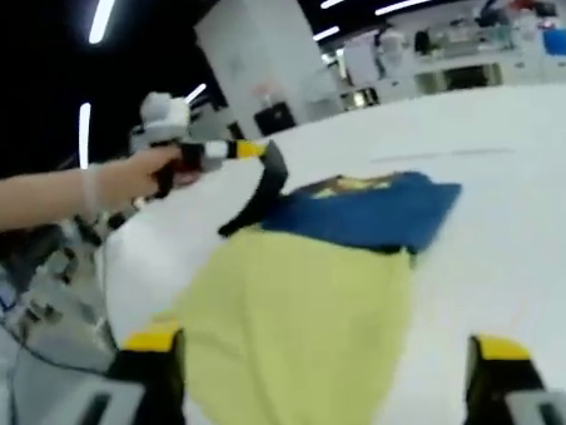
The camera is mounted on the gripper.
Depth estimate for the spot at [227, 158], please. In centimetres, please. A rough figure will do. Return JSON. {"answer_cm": 37}
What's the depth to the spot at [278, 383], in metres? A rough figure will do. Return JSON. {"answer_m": 0.19}
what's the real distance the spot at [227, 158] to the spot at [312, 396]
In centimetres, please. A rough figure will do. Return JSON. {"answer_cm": 32}
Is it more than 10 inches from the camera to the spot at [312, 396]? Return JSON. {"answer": false}
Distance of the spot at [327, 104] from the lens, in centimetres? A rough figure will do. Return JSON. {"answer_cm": 291}
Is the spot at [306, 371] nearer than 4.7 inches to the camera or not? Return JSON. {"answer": false}
